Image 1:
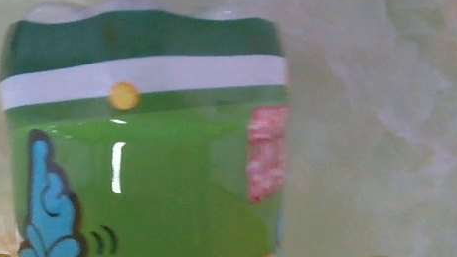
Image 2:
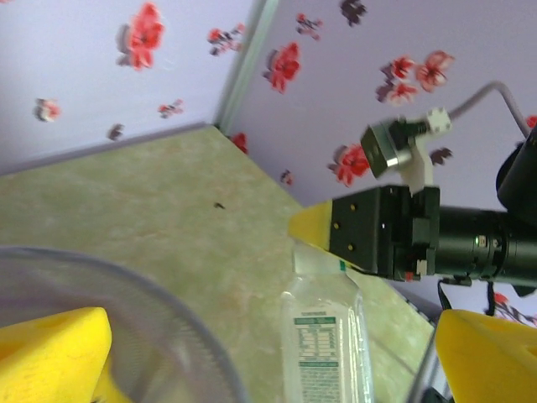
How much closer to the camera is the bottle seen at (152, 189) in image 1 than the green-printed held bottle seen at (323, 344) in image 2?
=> 15.5 cm
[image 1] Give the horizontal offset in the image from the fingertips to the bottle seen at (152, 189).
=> left 0.6 cm
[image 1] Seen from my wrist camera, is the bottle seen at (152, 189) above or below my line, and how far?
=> up 3.0 cm
